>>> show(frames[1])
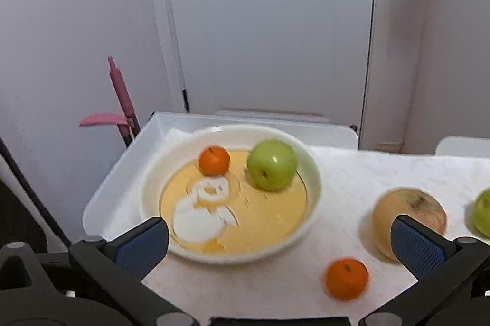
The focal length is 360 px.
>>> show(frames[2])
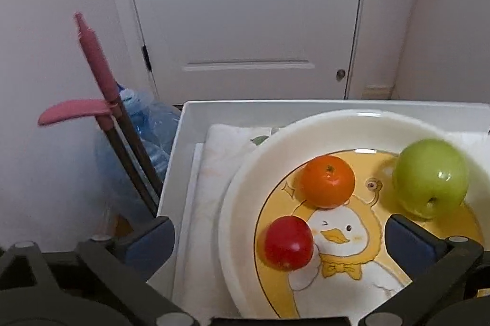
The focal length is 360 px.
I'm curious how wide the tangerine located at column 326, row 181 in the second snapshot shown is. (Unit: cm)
3.9
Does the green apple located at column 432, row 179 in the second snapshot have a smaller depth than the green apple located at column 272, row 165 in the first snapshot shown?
Yes
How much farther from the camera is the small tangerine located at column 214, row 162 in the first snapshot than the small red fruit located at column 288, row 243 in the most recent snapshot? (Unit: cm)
20.0
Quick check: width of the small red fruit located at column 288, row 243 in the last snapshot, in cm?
3.0
